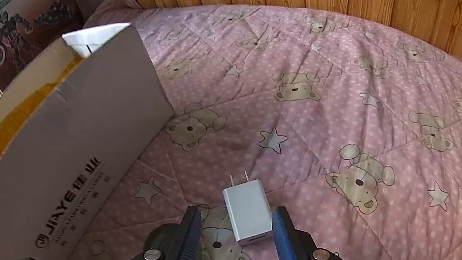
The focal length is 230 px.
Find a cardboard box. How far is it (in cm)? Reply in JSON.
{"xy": [70, 151], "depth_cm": 14.6}
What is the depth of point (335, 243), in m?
0.15
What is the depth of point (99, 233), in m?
0.18
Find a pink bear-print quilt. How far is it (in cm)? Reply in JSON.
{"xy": [386, 148], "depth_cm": 18.2}
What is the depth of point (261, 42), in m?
0.32
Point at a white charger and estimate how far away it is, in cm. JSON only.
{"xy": [247, 204], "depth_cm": 15.8}
